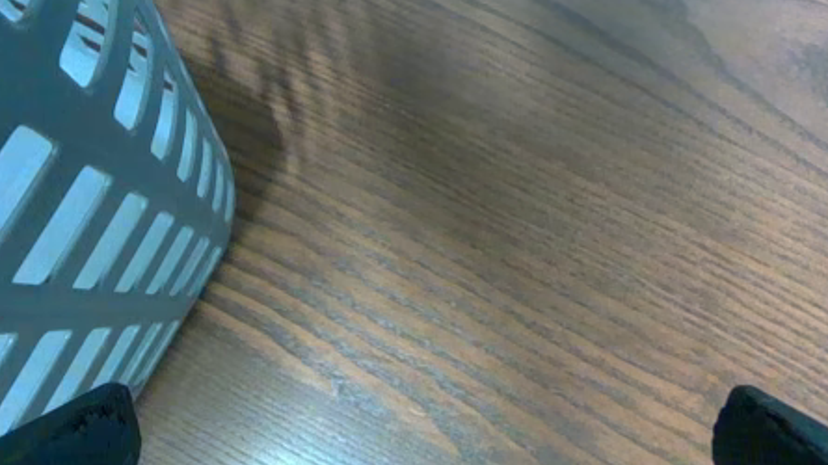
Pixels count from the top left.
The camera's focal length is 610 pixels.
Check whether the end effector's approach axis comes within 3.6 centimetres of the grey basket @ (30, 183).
no
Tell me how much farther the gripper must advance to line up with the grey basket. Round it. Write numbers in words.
two centimetres
